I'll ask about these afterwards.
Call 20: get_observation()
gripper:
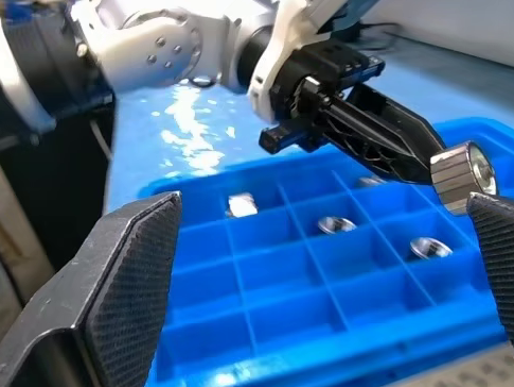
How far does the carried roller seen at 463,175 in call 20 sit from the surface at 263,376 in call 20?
about 13 cm
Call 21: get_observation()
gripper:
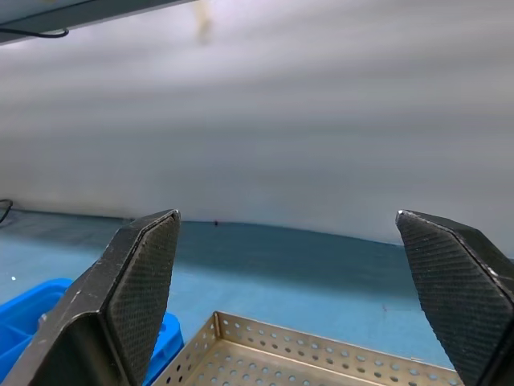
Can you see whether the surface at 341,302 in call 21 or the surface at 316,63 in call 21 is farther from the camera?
the surface at 316,63 in call 21
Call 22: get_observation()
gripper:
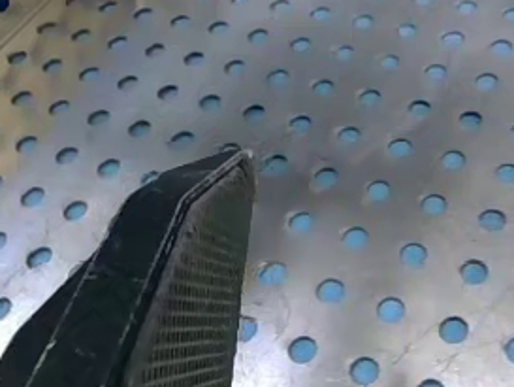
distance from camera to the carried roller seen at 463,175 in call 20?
about 18 cm
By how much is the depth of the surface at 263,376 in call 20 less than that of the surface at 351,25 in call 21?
24 cm
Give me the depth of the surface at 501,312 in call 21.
about 6 cm
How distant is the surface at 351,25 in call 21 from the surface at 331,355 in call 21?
about 41 cm
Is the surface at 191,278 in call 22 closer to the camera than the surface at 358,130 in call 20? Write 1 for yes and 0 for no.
1
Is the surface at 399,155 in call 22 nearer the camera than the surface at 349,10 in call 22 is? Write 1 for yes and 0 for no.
1
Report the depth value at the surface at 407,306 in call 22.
about 17 cm
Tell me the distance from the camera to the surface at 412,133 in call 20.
about 22 cm
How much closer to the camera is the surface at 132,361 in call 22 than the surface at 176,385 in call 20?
13 cm
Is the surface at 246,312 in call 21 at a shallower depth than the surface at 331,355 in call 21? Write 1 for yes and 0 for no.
0
